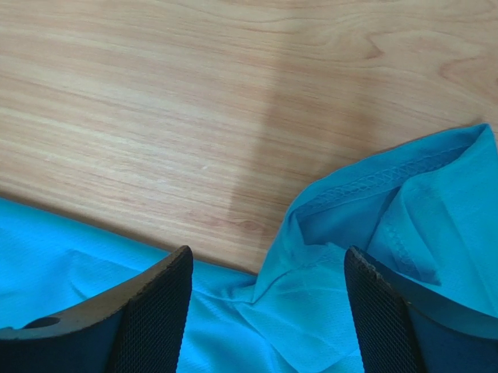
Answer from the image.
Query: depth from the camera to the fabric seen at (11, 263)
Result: 0.198 meters
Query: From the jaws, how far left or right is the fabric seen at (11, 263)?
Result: left by 0.141 meters
